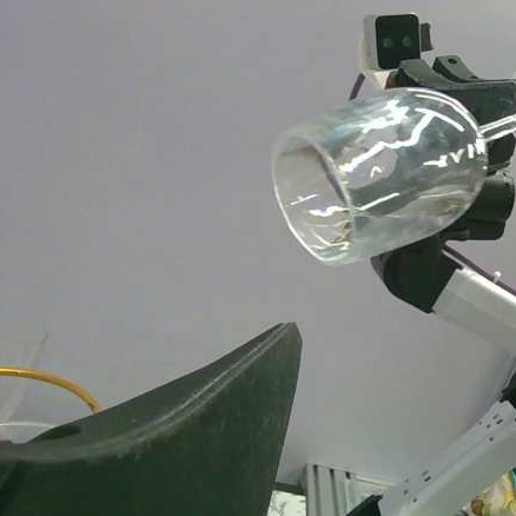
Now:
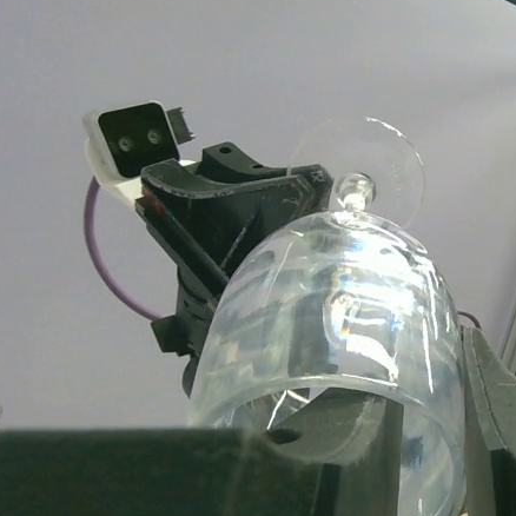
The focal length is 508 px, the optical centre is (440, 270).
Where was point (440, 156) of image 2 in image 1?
hidden
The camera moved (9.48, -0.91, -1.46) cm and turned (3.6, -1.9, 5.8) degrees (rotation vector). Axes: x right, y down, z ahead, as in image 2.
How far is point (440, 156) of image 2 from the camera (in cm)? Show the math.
In image 1: hidden, so can't triangulate
Depth ≈ 83.3 cm
